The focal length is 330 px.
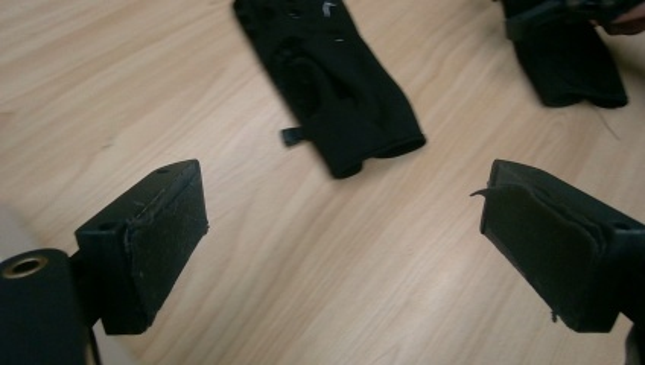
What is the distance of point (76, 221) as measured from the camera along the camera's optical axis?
20.4 cm

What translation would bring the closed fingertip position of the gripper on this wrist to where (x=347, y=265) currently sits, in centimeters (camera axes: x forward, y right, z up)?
(10.8, 0.7, -5.3)

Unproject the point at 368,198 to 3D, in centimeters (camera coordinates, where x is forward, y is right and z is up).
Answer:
(24.1, 3.4, -1.1)

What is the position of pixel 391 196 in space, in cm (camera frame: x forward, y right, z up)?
(24.4, 5.1, -1.0)

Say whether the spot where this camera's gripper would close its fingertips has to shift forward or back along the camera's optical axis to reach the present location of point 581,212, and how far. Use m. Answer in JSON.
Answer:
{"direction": "back", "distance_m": 0.044}

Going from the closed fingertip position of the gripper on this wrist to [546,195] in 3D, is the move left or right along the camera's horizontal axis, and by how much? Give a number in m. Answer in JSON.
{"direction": "right", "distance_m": 0.042}

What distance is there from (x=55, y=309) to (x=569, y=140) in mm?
362

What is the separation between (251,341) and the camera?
0.193 m

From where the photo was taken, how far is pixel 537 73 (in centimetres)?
30.7

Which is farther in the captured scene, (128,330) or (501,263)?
(501,263)

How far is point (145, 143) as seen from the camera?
0.232 meters

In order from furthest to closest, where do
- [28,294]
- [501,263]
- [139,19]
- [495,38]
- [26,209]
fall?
1. [495,38]
2. [139,19]
3. [501,263]
4. [26,209]
5. [28,294]

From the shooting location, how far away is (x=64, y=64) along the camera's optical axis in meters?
0.249

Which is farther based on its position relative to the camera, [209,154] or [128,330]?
[209,154]

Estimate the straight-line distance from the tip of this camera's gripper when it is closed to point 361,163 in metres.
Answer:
0.139

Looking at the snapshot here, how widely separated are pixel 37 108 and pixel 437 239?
0.298 meters

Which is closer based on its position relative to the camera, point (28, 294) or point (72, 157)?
point (28, 294)

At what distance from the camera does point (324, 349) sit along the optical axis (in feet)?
0.645

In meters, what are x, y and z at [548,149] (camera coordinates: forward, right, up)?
(0.286, 0.197, 0.029)

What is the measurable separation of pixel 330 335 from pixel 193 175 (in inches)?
5.96

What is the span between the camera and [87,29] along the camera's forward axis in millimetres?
265

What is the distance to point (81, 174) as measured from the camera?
0.217 m

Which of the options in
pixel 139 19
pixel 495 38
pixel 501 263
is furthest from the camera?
pixel 495 38

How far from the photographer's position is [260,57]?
0.894 feet

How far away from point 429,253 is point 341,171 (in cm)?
8.5

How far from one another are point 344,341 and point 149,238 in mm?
165

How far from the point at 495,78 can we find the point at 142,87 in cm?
31.0
